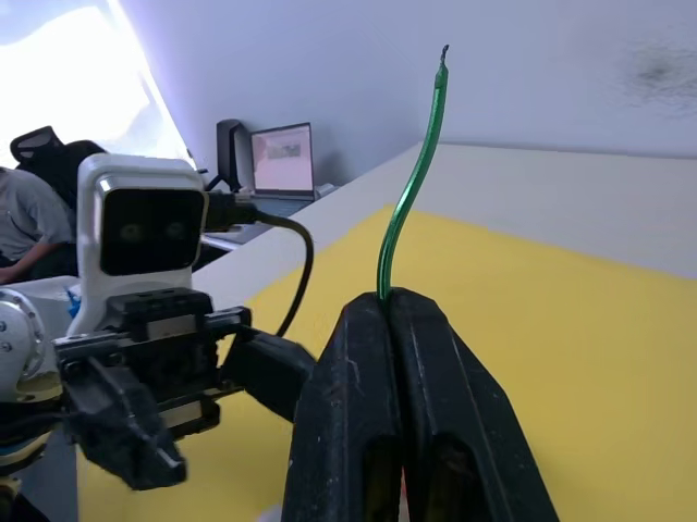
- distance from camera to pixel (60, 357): 6 inches
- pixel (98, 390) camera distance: 5 inches
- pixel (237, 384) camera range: 8 inches
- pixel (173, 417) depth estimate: 7 inches
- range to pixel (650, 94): 22 inches
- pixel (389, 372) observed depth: 3 inches
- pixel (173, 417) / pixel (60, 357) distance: 2 inches
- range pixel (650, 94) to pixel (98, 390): 27 inches
